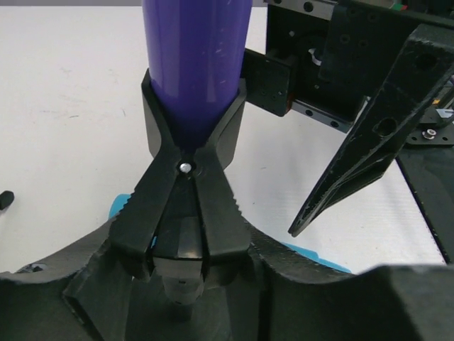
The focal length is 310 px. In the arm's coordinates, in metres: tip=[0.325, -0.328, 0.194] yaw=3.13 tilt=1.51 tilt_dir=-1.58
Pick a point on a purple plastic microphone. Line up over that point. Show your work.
Purple plastic microphone: pixel (196, 28)
Going straight down, the gripper lands at: (179, 211)
Error right in the image ≈ 0.005 m
Error up in the image ≈ 0.017 m
Image right, in the arm's axes = (cos(yaw), sin(yaw)) = (cos(3.13), sin(3.13)) = (-1.000, 0.012)
Image up, in the arm's axes = (-sin(yaw), cos(yaw)) = (-0.012, -1.000)
Move = error right × image right + error up × image up = 0.005 × (-1.000, 0.012) + 0.017 × (-0.012, -1.000) = (-0.005, -0.017) m
Goal = tip + move = (0.325, -0.328) + (-0.005, -0.017) = (0.320, -0.345) m
Length of the move = √((-0.005)² + (-0.017)²) = 0.018 m
Lined up before moving (within 0.02 m)? 0.018 < 0.02, so yes
